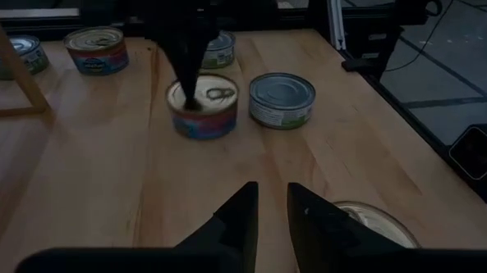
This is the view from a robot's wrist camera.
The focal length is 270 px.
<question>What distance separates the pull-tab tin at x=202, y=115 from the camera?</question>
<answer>29 cm.</answer>
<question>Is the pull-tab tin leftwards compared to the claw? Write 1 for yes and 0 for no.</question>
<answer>1</answer>
